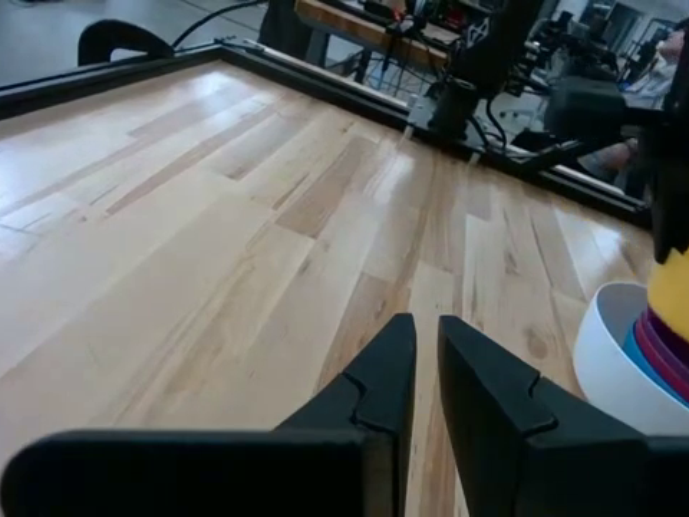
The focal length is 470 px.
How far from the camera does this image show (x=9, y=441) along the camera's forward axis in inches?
7.72

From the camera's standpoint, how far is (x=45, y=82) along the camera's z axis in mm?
459

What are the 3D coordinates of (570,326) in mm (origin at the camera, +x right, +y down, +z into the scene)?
(210, 63, 412)

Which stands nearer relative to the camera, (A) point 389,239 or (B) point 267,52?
(A) point 389,239

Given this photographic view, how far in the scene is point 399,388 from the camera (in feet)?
0.227

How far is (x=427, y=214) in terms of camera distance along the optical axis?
0.509 meters

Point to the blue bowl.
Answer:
[638,354]

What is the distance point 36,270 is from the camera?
27.2cm

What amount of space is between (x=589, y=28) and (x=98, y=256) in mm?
2930

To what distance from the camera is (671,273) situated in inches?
11.28

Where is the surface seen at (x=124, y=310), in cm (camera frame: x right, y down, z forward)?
(-12.1, 2.9, 26.8)

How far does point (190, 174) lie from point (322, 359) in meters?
0.220

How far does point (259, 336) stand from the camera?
28.4 cm

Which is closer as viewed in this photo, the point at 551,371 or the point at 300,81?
the point at 551,371

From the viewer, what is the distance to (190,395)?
0.778 ft

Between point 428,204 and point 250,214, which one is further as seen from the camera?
point 428,204

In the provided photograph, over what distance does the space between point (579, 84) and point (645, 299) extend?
207 millimetres

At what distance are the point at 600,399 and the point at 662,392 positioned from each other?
44 millimetres
